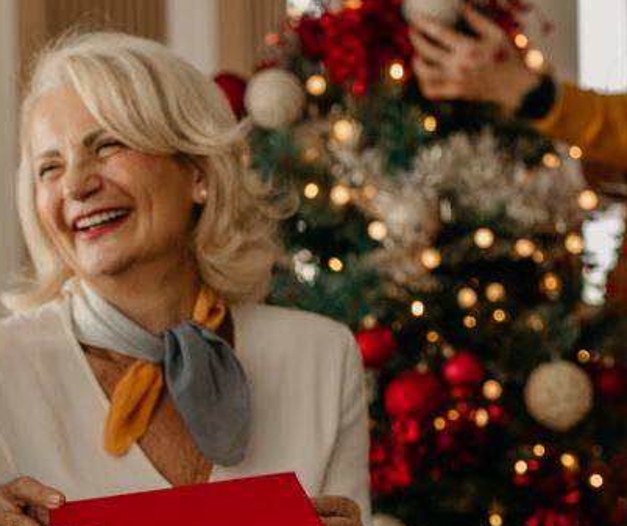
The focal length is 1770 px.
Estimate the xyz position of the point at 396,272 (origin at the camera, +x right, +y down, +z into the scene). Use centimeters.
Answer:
(17, 2, 356)

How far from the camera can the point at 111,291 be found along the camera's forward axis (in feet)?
7.36

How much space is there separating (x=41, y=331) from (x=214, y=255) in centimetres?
26

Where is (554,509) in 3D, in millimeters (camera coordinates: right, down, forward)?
(496, 507, 3633)

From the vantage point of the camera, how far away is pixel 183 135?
89.3 inches

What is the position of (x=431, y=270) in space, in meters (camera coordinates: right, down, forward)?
(0.24, 0.02, 3.65)

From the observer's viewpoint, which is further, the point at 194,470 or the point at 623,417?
the point at 623,417

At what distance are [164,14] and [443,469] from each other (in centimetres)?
158

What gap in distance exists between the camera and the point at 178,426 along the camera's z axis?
2105mm

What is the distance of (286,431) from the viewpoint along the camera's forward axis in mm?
2209

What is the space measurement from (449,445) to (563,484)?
0.27 m

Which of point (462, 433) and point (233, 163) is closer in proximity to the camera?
point (233, 163)

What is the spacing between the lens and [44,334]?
2.17m

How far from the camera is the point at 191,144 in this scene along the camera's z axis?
227 cm

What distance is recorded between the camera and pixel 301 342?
230 cm

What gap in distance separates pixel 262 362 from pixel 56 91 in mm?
434

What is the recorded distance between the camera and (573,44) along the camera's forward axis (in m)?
4.78

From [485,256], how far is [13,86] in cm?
135

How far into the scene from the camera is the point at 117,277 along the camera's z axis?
2239 mm

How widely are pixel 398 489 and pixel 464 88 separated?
80 centimetres

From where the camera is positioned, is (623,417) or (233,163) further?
(623,417)
